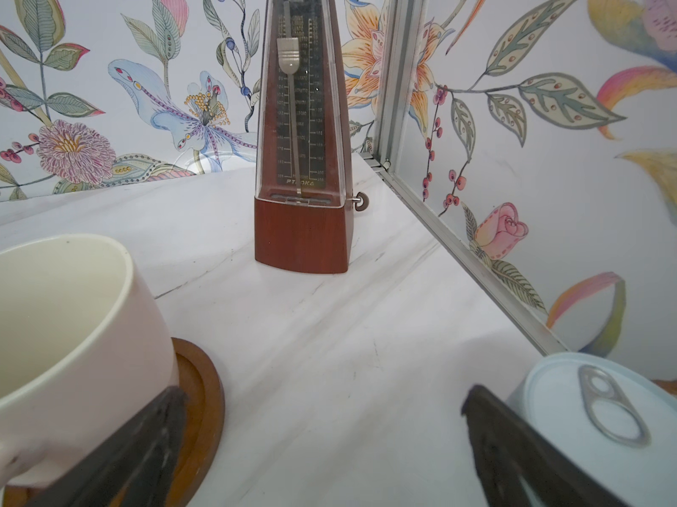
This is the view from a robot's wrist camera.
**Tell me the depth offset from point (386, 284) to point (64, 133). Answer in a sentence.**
Seen from the camera, point (64, 133) lies further off than point (386, 284) by about 9.2 centimetres.

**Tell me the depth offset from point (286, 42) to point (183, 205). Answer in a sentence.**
Seen from the camera, point (183, 205) lies further off than point (286, 42) by about 16.2 centimetres.

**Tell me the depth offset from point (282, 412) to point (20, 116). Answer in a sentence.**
Seen from the camera, point (20, 116) lies further off than point (282, 412) by about 14.7 centimetres.

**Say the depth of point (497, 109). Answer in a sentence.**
Along the camera's viewing axis, point (497, 109) is 30.0 centimetres out.

